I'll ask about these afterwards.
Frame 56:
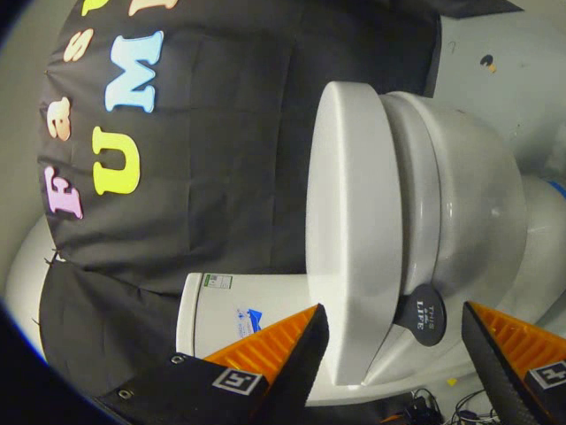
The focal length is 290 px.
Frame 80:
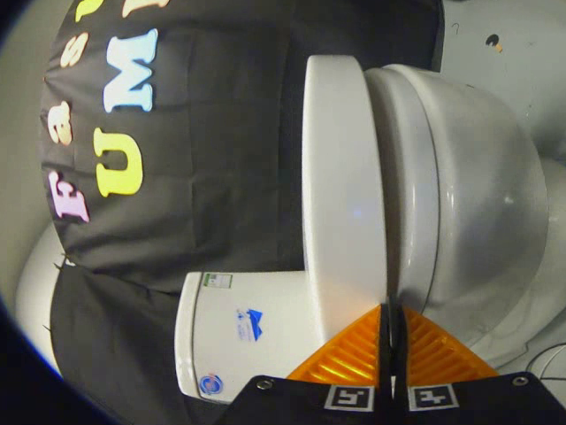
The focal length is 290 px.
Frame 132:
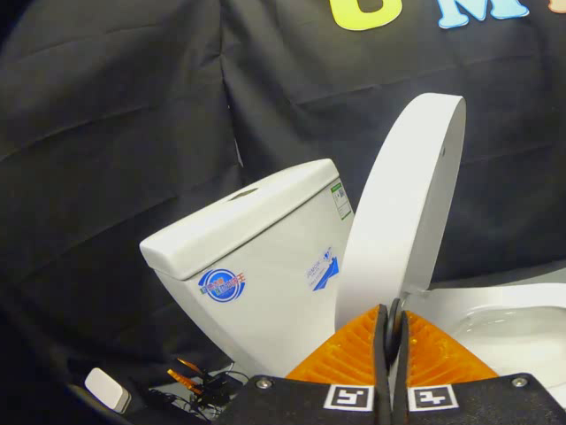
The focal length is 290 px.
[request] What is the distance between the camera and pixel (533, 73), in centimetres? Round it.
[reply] 59
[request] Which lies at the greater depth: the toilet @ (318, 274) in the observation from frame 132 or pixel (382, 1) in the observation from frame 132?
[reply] pixel (382, 1) in the observation from frame 132
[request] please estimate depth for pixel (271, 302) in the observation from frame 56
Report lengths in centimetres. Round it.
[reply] 53
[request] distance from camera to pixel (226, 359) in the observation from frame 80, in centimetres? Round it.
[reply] 42
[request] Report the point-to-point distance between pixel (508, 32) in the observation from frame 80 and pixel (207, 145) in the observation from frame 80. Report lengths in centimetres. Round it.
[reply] 103
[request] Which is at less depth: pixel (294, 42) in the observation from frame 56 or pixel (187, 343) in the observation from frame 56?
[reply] pixel (187, 343) in the observation from frame 56
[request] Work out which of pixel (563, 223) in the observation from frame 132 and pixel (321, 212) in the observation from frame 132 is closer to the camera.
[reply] pixel (321, 212) in the observation from frame 132
